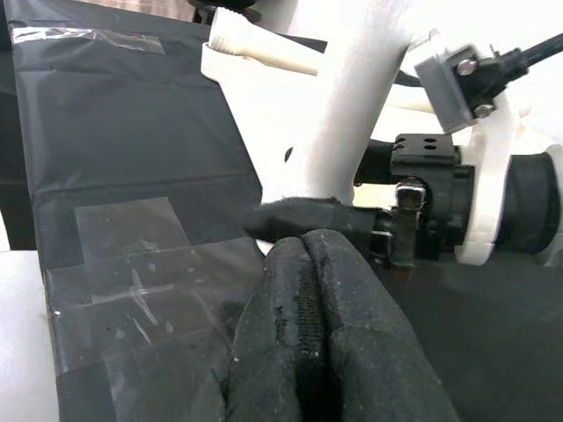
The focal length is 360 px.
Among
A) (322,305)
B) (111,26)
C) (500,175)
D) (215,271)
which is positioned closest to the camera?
(322,305)

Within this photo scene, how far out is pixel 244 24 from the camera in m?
0.38

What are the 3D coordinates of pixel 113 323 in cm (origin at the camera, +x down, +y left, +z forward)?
(4.8, 7.5, 15.4)

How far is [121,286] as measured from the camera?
0.17m

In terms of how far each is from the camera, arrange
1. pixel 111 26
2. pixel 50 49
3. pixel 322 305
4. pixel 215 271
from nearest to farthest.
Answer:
pixel 322 305
pixel 215 271
pixel 50 49
pixel 111 26

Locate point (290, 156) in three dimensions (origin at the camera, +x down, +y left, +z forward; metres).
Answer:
(-0.032, -0.002, 0.207)

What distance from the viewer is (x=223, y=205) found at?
0.24 metres

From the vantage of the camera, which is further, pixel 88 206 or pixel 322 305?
pixel 88 206

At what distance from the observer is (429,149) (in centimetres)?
16.4

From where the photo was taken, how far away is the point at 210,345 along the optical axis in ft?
0.52

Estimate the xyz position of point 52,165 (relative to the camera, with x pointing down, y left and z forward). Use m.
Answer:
(-0.030, 0.152, 0.231)

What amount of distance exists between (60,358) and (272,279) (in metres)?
0.11

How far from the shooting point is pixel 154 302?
169 mm

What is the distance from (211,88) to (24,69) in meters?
0.17

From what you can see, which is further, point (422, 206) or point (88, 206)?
point (88, 206)

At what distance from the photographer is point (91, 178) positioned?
0.765 feet

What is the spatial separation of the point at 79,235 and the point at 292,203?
0.387 ft

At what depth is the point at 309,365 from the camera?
0.187ft

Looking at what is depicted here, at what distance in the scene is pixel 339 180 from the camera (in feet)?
0.62

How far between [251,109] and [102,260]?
0.694 ft

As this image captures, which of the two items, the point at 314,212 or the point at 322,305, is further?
the point at 314,212
